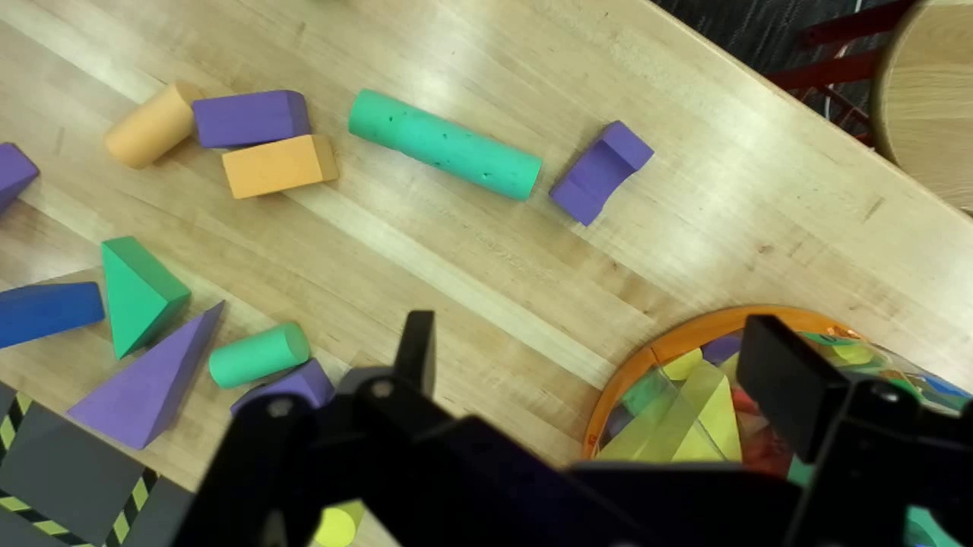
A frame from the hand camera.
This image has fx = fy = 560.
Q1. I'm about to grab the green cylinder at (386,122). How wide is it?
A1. Around 3.7 cm, I'd say.

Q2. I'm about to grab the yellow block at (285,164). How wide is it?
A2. Around 3.8 cm, I'd say.

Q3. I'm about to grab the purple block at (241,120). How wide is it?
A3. Around 3.8 cm, I'd say.

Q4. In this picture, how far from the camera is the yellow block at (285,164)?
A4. 44.8 cm from the camera.

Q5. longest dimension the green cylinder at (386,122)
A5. 15.5 cm, roughly.

